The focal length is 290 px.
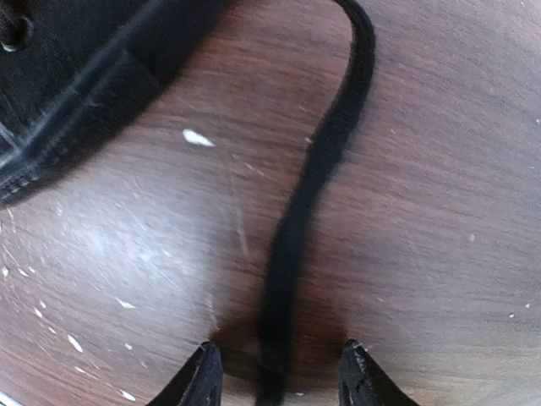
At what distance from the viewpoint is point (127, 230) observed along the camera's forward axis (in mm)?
86

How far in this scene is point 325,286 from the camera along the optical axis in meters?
0.090

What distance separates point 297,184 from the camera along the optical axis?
0.085 m

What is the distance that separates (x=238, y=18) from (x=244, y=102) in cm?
2.8

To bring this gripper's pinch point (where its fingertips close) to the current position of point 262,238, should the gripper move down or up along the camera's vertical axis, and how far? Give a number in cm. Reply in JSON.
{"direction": "up", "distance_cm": 4.3}

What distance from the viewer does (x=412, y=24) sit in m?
0.077

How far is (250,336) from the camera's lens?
3.66 inches

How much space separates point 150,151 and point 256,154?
0.110ft

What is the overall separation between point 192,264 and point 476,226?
10.2 centimetres

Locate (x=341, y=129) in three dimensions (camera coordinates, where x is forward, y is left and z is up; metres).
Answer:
(0.083, -0.020, 0.021)

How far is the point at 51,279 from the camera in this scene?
0.292 ft

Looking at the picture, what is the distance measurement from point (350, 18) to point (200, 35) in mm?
47

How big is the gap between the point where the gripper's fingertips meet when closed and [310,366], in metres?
0.015

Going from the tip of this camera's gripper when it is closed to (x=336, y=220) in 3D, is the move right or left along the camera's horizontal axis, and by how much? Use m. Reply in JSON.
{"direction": "right", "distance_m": 0.017}

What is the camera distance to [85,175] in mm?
83

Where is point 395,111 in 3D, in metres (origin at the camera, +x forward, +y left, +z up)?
(0.082, -0.038, 0.028)

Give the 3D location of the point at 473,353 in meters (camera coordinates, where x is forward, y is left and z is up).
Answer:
(0.099, -0.093, -0.071)

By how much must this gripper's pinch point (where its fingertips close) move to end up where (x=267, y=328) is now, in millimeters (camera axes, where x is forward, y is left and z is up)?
(0, 4, 11)

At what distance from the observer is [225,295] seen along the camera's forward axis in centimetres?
9.0

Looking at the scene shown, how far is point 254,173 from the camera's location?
0.084m

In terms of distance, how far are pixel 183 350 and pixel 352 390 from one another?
0.063 meters
